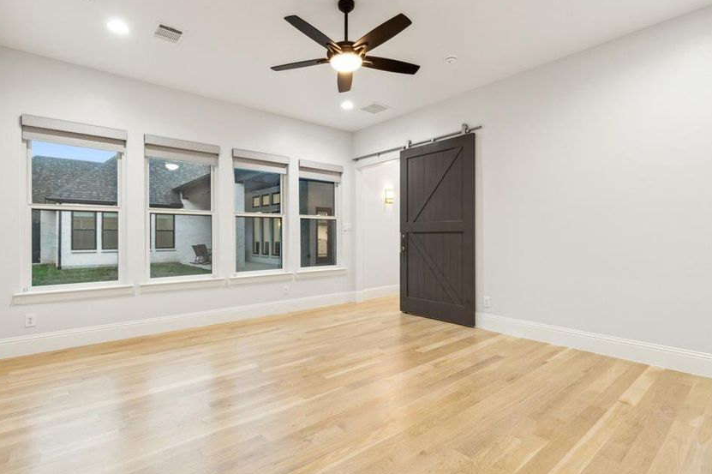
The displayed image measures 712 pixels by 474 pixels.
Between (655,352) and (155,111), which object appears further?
(155,111)

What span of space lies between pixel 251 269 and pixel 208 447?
364cm

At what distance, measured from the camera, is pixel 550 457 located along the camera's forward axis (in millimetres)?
1946

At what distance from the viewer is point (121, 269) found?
4238 millimetres

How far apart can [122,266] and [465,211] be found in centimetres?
434

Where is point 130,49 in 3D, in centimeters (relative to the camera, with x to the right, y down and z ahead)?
(-230, -191, 362)

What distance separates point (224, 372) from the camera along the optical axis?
3.12 meters

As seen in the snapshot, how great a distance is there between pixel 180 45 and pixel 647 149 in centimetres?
461

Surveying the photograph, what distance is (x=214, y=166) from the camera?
502cm

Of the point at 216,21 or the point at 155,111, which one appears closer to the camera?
the point at 216,21

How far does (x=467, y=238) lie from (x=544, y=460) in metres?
3.12

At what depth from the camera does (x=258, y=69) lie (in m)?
4.10

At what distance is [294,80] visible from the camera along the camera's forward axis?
4.33 m

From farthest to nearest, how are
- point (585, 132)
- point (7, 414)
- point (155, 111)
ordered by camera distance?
point (155, 111)
point (585, 132)
point (7, 414)

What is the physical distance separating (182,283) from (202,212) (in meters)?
1.00

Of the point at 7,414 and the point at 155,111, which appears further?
the point at 155,111

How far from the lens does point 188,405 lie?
251 centimetres

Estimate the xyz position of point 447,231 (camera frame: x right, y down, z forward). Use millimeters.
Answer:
(1271, -83, 4996)

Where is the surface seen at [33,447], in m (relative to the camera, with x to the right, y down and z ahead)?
(-1.83, 1.19, 1.99)

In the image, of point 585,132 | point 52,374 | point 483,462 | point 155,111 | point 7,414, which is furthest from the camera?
point 155,111

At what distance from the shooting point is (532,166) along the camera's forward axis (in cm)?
420

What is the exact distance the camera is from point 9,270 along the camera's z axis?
3.56 meters

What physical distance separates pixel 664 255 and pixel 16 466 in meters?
4.90
